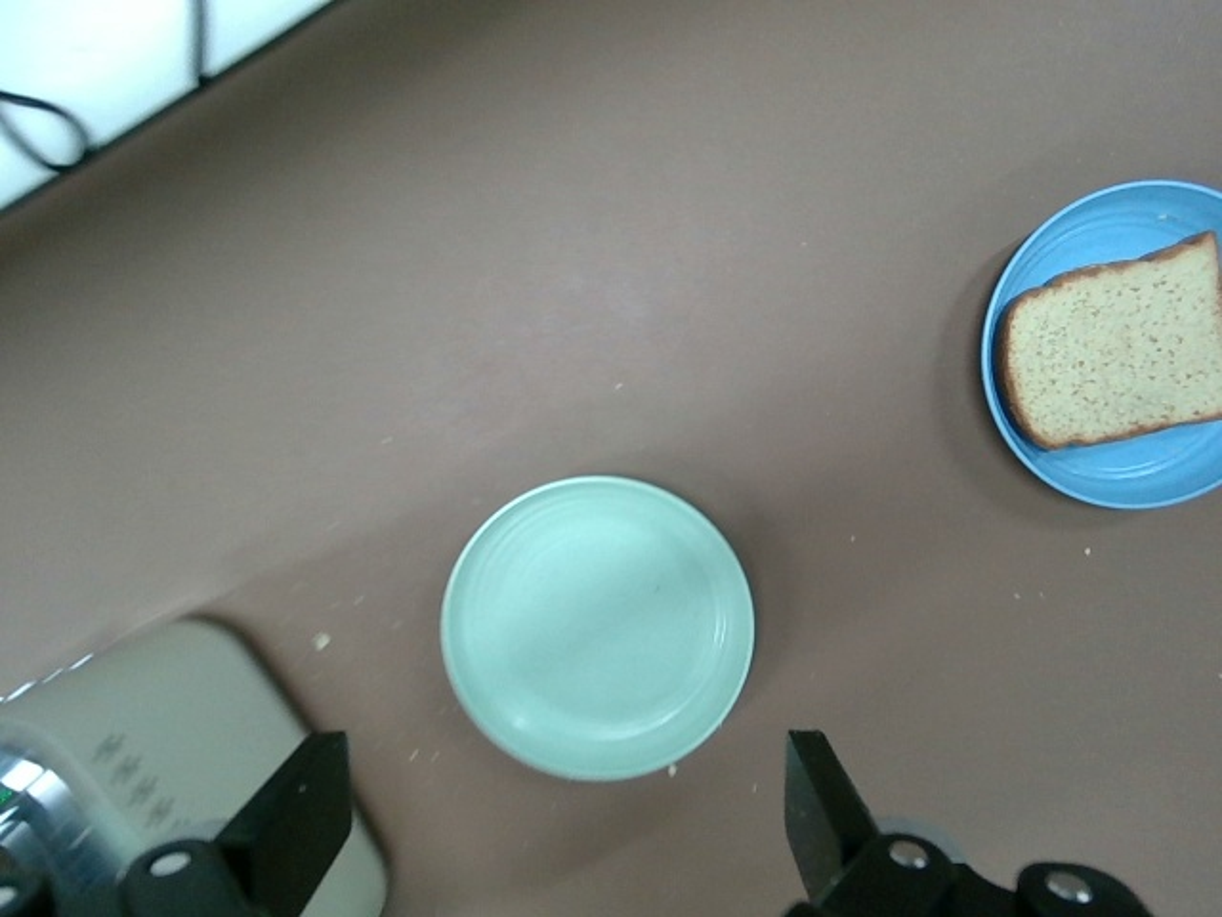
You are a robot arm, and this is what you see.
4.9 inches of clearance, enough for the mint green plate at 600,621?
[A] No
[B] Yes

A

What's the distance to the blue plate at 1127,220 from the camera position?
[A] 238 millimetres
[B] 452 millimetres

B

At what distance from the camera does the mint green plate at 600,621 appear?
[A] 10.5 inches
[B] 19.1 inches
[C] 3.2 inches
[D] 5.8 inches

B

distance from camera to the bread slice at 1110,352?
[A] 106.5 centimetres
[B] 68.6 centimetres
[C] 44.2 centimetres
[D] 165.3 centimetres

C

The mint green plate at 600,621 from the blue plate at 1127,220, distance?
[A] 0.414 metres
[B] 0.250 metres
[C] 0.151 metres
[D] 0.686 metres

A

